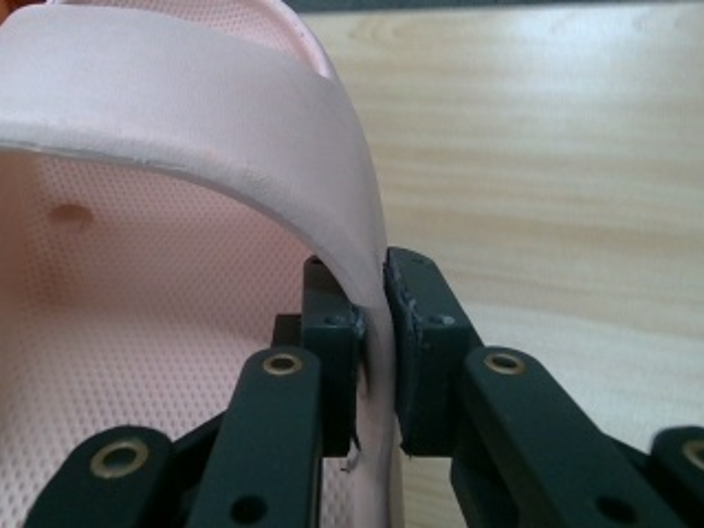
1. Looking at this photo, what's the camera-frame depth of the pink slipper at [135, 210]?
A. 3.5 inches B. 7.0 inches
B. 7.0 inches
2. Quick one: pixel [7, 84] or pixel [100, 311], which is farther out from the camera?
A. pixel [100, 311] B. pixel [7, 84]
A. pixel [100, 311]
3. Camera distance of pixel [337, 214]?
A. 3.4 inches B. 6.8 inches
A. 3.4 inches
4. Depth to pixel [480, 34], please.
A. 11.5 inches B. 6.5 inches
A. 11.5 inches
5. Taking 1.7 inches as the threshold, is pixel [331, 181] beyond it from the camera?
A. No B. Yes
B. Yes
